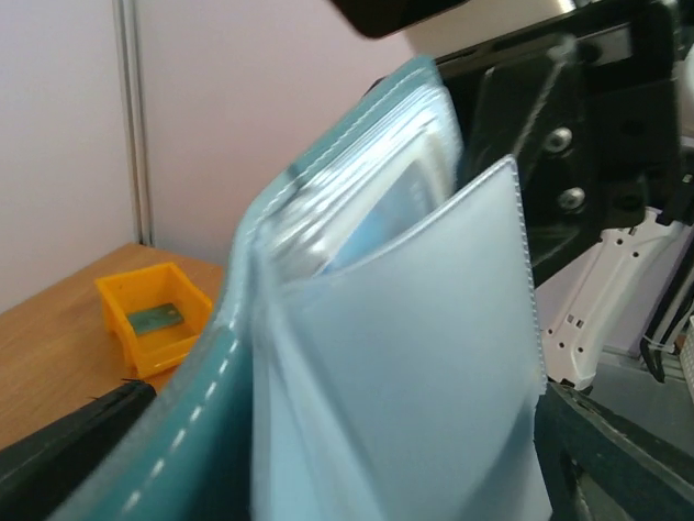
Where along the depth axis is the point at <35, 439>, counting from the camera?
6.8 centimeters.
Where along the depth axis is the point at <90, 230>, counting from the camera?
79.4 centimeters.
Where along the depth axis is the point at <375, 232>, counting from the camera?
8.6 centimeters.
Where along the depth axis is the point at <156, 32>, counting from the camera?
74.4 centimeters.
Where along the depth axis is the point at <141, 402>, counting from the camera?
8.6 centimeters.
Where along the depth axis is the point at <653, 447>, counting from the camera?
6.7 centimeters.
